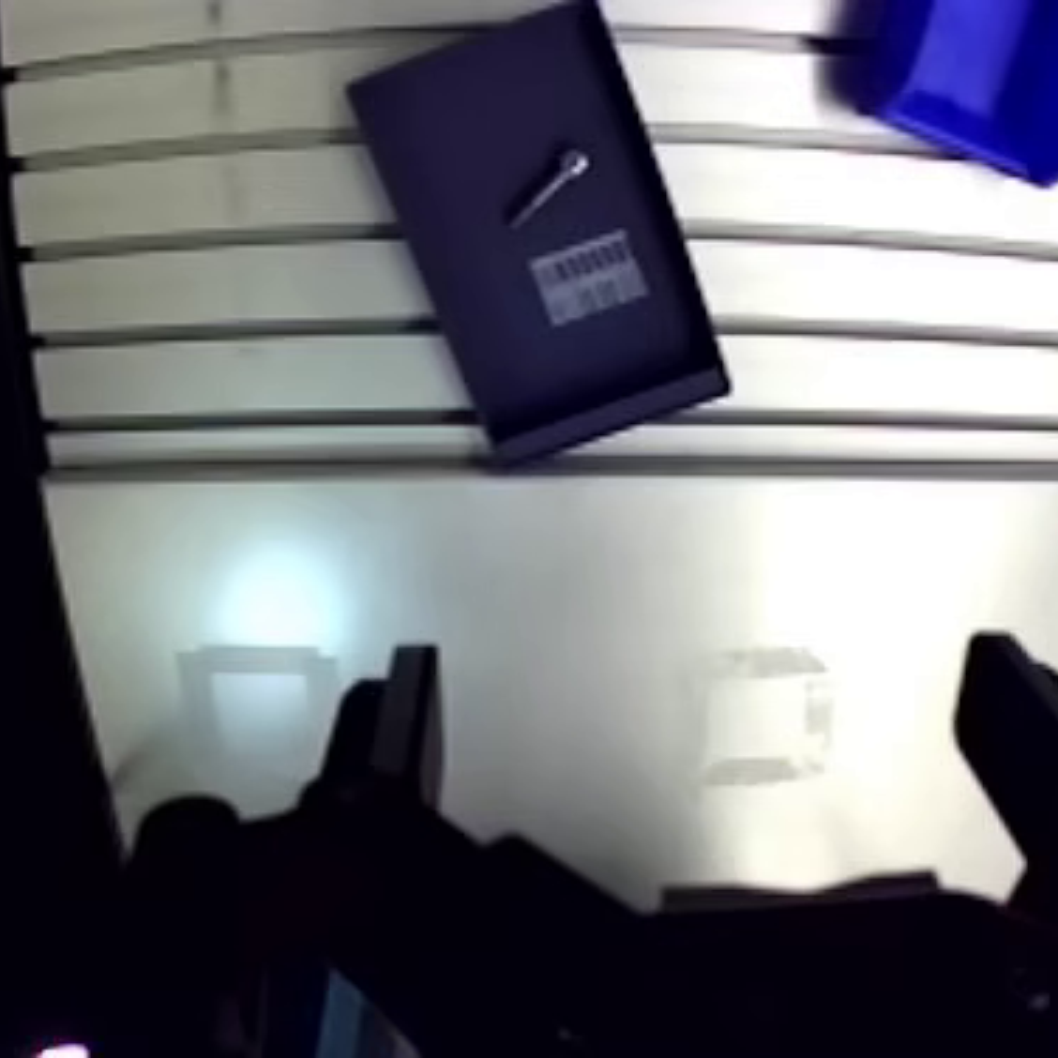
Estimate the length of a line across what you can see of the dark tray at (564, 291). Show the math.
Actual span ≈ 12.8 cm
Edges: (423, 280), (666, 190)
Apparent span = sqrt((666 - 423)^2 + (280 - 190)^2) = 259 px
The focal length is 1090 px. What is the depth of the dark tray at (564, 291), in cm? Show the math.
Distance = focal length * actual span / apparent span = 1090 * 12.8 / 259 = 53.9 cm
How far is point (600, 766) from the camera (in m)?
0.649
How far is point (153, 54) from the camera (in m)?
0.494
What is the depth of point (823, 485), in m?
0.572
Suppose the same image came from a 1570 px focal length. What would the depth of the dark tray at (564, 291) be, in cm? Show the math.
Distance = focal length * actual span / apparent span = 1570 * 12.8 / 259 = 77.6 cm
